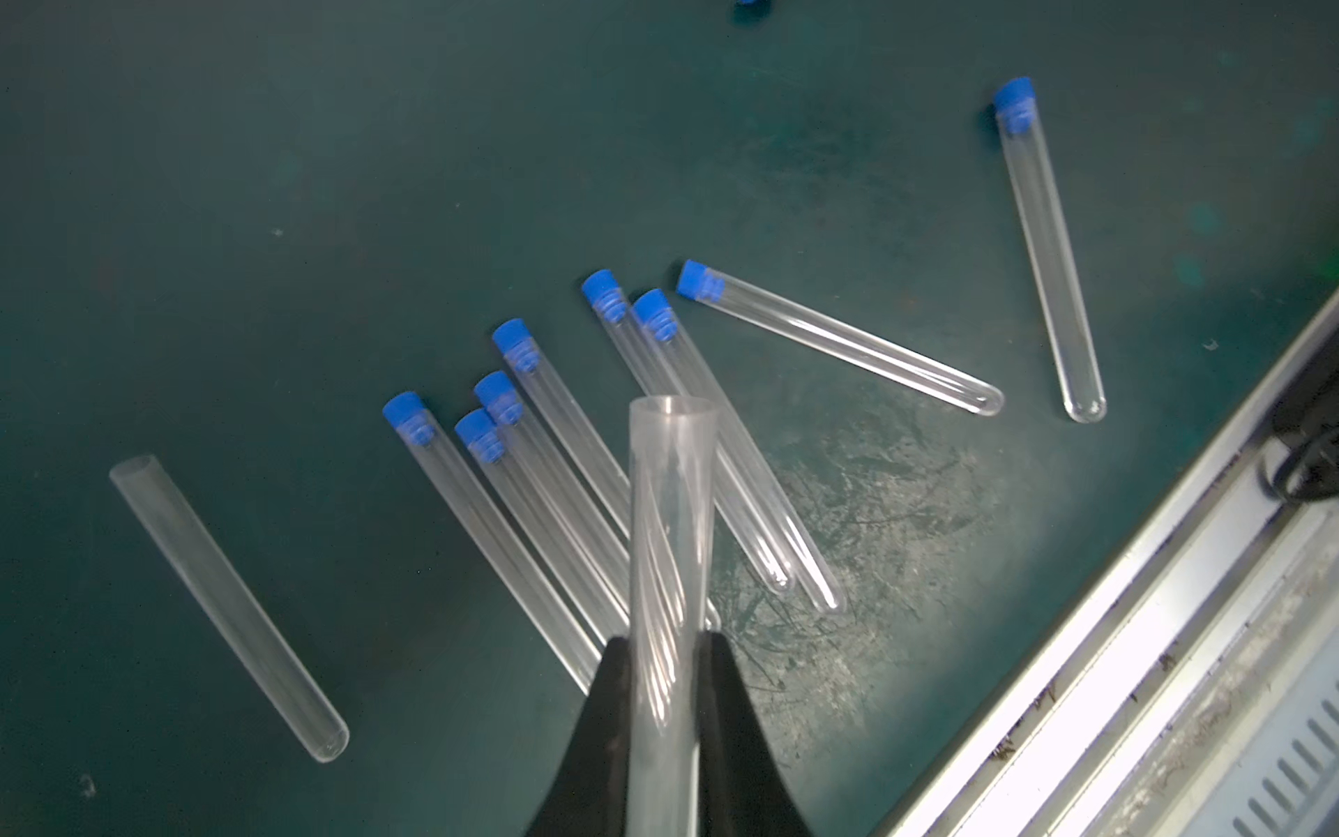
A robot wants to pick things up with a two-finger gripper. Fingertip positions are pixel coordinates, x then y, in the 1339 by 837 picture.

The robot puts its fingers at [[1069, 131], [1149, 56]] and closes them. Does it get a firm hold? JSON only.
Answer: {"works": false, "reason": "misses"}

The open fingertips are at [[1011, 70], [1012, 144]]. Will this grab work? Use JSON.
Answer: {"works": false, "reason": "slips"}

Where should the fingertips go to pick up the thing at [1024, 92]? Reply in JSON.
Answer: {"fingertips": [[985, 128], [1041, 91]]}

